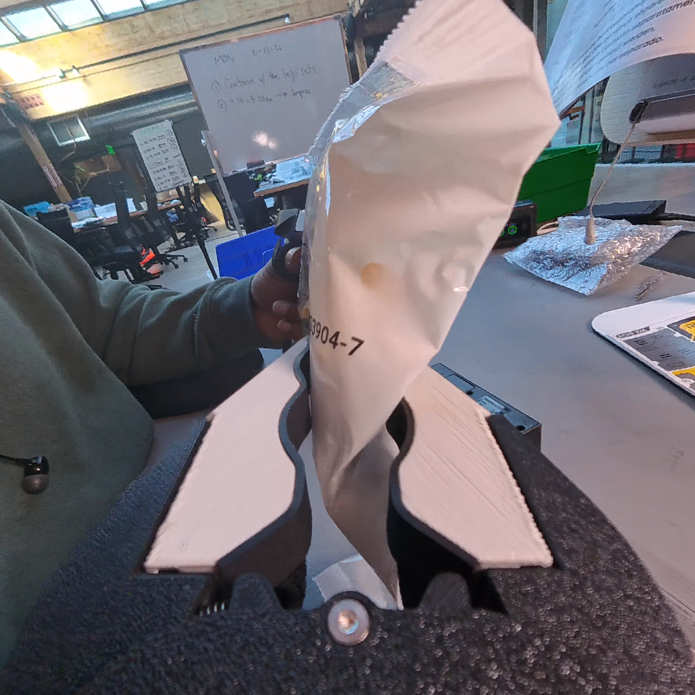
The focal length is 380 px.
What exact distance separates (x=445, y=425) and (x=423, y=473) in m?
0.017

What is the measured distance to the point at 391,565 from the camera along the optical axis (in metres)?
0.111

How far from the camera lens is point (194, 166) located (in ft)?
15.782

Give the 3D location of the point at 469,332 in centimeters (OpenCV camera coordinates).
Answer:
(12.9, -1.3, 39.7)

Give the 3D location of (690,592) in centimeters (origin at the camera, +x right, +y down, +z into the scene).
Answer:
(14.3, 10.3, 14.8)

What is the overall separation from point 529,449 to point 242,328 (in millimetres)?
337

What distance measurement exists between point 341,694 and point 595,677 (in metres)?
0.031

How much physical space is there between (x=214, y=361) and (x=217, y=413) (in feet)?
1.085

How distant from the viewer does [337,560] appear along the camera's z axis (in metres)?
0.199

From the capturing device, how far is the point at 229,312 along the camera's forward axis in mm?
382

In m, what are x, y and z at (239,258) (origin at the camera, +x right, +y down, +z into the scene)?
(-0.188, -0.149, 0.680)

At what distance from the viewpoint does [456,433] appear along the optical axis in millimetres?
88

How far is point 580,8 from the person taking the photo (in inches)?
11.53

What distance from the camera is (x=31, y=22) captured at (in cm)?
538.0

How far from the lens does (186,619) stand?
0.052 meters

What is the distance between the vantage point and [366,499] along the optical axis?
10.9 cm
